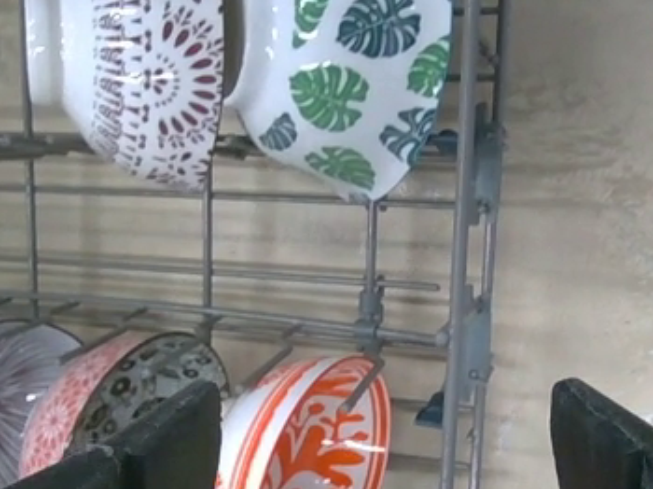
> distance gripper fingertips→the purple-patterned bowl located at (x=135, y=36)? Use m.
0.17
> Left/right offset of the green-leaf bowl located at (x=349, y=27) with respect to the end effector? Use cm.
left by 1
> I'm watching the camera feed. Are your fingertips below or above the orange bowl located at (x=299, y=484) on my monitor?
Above.
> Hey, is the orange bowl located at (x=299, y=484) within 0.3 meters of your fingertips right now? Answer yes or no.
Yes.
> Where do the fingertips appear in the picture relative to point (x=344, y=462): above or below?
Above.
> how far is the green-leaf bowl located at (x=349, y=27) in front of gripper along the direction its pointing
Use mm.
133
